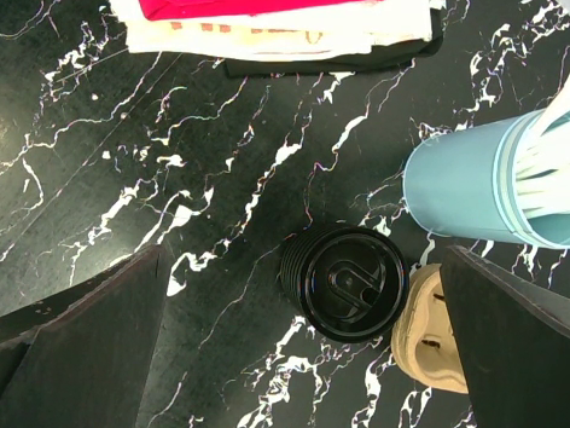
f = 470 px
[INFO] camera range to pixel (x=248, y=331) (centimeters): 43
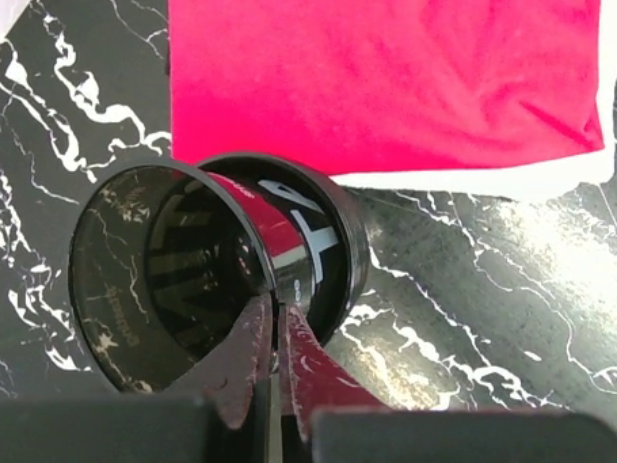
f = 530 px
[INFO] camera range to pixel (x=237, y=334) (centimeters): 11
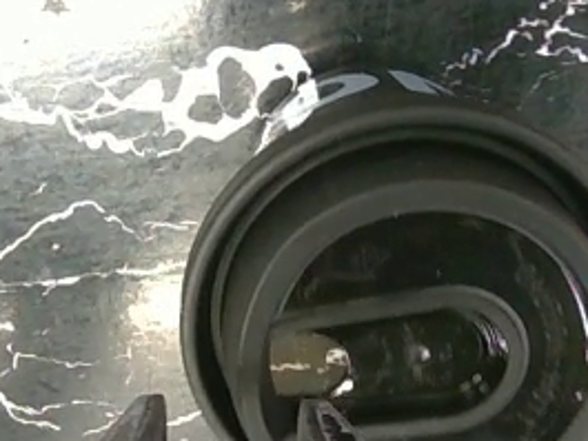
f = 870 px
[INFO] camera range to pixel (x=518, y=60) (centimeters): 25
